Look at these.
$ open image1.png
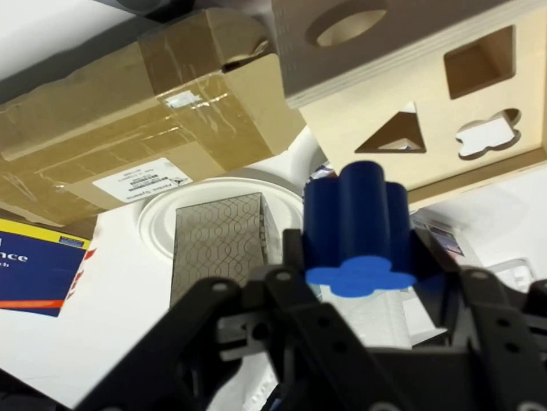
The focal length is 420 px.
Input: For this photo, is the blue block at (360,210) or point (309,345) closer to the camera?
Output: point (309,345)
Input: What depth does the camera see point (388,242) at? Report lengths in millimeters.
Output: 144
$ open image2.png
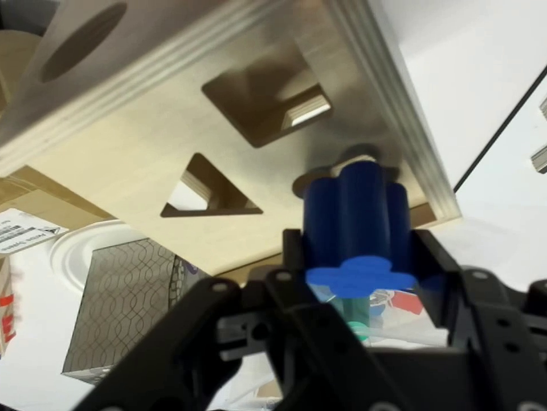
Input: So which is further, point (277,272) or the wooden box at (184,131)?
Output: wooden box at (184,131)
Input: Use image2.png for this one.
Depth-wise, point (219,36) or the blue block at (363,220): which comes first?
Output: point (219,36)
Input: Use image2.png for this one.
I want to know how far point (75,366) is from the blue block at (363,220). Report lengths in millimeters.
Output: 342
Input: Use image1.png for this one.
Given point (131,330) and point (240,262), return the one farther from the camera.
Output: point (131,330)
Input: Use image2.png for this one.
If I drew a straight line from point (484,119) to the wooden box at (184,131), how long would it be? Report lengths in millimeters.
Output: 257
